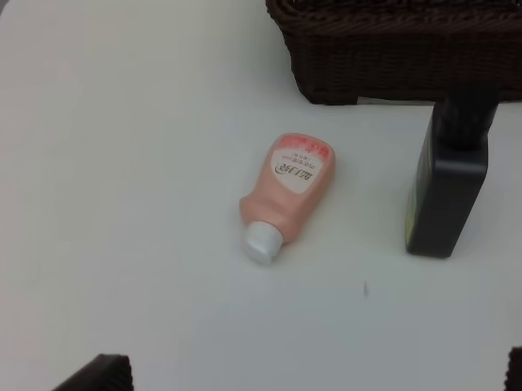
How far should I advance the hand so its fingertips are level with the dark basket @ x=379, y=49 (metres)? Around 0.385 metres
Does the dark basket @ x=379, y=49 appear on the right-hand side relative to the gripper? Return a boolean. True
